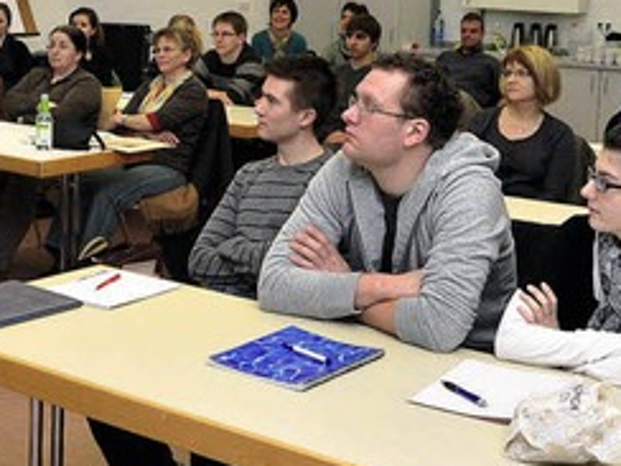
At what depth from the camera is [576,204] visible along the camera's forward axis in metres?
4.86

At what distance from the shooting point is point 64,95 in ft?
20.7

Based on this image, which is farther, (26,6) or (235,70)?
(26,6)

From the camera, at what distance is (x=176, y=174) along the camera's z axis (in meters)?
5.91

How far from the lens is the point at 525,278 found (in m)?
3.14

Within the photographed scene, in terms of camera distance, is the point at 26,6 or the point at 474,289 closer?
the point at 474,289

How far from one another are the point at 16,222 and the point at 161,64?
1.07 meters

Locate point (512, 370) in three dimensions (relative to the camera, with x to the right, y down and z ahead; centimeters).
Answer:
(36, 25, 253)

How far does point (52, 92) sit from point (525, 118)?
94.2 inches

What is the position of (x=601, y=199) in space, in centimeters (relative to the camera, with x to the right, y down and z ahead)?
(57, -6, 279)

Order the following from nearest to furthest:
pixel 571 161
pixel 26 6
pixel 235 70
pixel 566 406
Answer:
1. pixel 566 406
2. pixel 571 161
3. pixel 235 70
4. pixel 26 6

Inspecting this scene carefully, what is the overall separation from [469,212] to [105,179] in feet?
10.8

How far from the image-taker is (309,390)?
238cm

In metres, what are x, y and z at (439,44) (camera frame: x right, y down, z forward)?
(0.95, -1.41, 10.56)

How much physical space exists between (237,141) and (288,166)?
134 inches

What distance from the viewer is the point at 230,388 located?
7.77 feet

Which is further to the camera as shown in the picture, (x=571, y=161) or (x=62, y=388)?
(x=571, y=161)

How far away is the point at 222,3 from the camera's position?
10880 mm

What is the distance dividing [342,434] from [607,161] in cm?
92

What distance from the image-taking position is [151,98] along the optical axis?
6546 mm

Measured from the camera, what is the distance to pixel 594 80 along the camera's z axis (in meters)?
9.62

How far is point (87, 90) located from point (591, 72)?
4455 mm

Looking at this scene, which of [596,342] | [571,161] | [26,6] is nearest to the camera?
[596,342]
